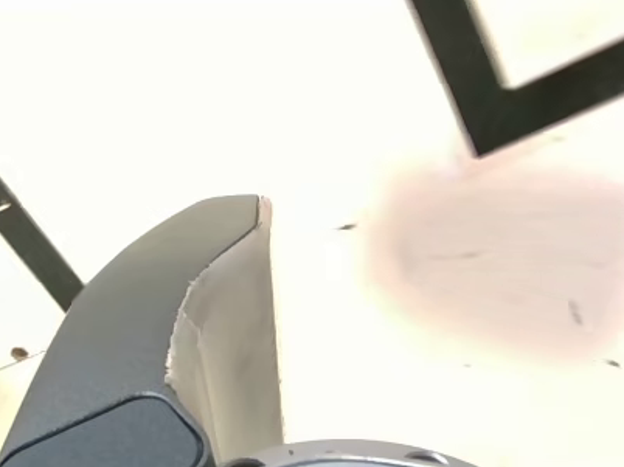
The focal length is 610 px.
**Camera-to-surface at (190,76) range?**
21.5 cm

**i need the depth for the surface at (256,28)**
20.6 cm

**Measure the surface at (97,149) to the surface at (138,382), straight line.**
17.8 cm

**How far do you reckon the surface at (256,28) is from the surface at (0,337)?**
19.4 cm

